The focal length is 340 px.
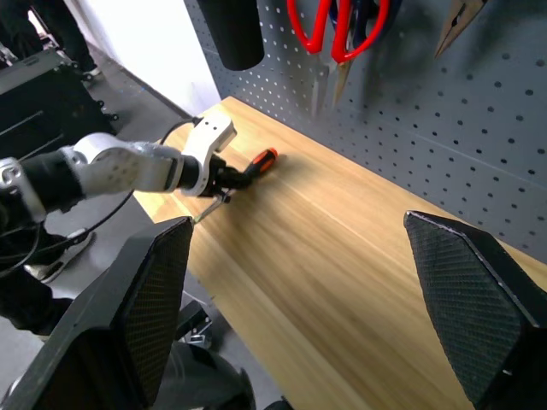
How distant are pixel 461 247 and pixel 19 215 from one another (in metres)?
0.360

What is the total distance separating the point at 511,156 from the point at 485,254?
0.334 m

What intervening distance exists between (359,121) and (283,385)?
360 millimetres

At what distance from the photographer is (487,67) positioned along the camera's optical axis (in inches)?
11.52

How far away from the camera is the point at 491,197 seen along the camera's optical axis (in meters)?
0.385

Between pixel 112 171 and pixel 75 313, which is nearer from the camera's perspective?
pixel 75 313

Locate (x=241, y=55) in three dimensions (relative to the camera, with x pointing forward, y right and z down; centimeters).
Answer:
(45.8, -3.8, -20.5)

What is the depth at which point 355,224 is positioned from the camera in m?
0.450

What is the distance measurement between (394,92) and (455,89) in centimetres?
7.7

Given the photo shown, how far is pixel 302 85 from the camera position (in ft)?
1.798

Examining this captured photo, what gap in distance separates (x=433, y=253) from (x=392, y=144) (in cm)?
40.9

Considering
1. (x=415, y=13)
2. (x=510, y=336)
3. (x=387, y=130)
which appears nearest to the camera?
(x=510, y=336)

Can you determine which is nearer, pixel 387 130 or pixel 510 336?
pixel 510 336

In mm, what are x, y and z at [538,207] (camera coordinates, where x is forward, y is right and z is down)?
(345, 281, 3)

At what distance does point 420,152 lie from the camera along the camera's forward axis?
428 millimetres

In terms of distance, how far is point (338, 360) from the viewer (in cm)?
34.5

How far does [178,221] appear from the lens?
9.5 cm

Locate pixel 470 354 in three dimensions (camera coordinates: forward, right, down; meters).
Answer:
(0.072, 0.044, 0.033)

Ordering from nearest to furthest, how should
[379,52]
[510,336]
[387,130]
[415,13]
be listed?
[510,336] < [415,13] < [379,52] < [387,130]

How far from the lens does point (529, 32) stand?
0.822 ft

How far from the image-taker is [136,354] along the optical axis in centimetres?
6.4

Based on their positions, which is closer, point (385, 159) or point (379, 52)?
point (379, 52)

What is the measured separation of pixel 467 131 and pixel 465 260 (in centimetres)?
33.8
